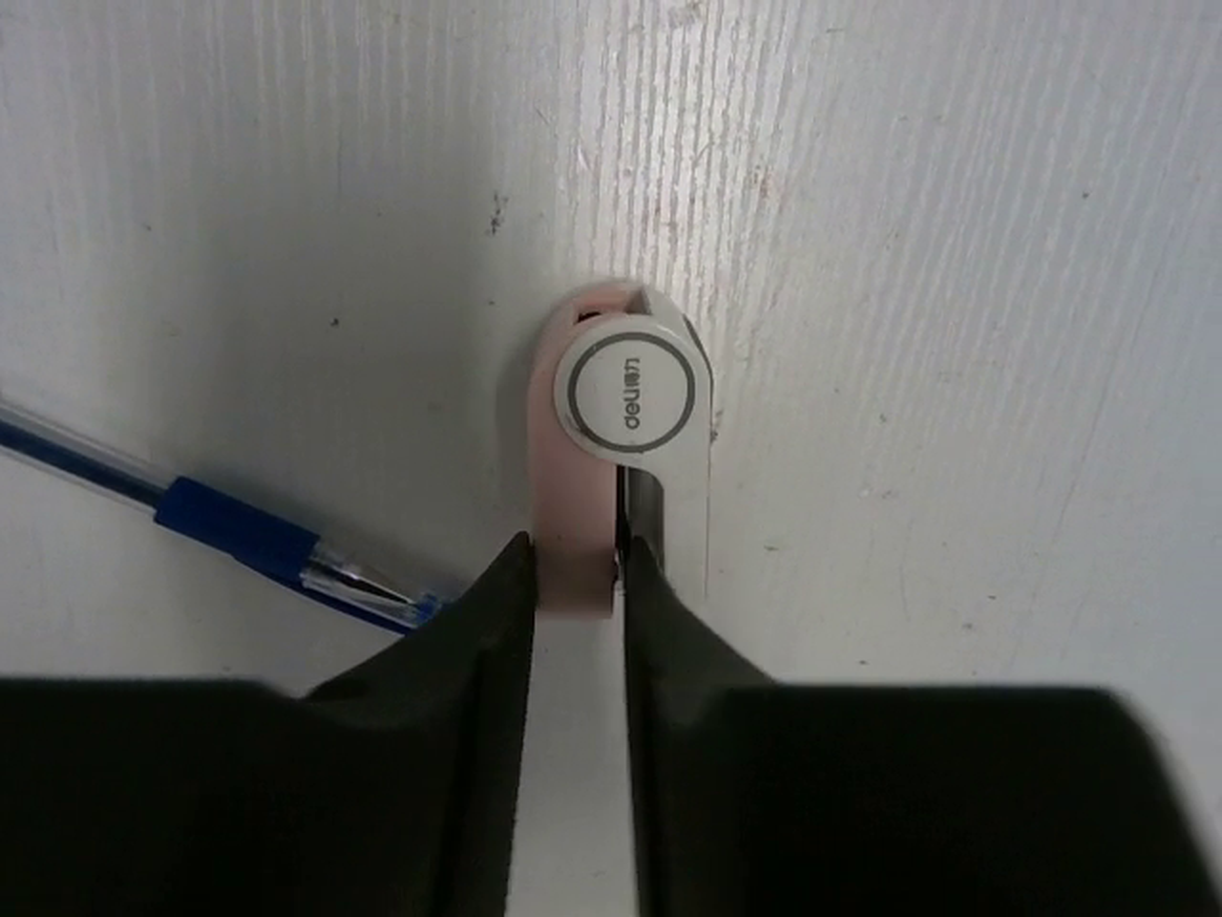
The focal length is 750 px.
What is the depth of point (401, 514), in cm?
15.6
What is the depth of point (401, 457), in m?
0.152
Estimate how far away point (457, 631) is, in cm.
9.5
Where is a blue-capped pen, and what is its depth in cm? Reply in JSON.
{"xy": [264, 543], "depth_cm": 14.8}
